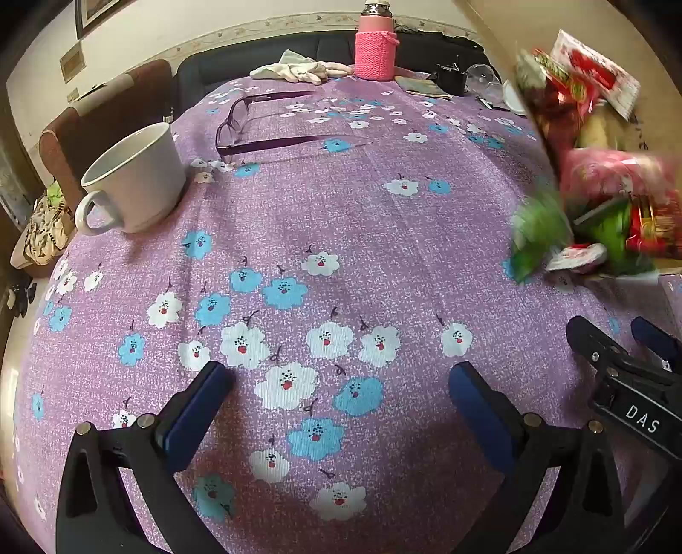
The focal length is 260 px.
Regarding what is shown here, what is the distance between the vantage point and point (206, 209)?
0.166 metres

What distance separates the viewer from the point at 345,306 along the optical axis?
13.2 cm

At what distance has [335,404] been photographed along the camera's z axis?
0.106 m

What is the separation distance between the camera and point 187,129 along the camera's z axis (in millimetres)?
259

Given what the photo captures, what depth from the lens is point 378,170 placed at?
0.656 ft

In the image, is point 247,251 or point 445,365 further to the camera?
point 247,251

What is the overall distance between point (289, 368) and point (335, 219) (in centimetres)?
9.8

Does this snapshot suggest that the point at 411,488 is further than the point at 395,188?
No

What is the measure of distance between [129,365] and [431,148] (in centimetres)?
30.0

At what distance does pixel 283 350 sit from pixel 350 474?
0.065m

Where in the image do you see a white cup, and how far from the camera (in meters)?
(136, 179), 0.128 meters

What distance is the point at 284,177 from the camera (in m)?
0.195

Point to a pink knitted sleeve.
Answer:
[375,46]

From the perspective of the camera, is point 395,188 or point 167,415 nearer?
point 167,415

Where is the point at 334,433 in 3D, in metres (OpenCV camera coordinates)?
(-0.002, 0.062, 0.098)

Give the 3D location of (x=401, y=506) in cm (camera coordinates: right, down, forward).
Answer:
(2.6, 9.1, 7.8)

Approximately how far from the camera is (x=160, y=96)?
0.900 metres

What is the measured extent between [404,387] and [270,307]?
0.076 metres

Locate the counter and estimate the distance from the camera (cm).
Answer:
[341,222], 16.5 cm

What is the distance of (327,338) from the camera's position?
123 millimetres
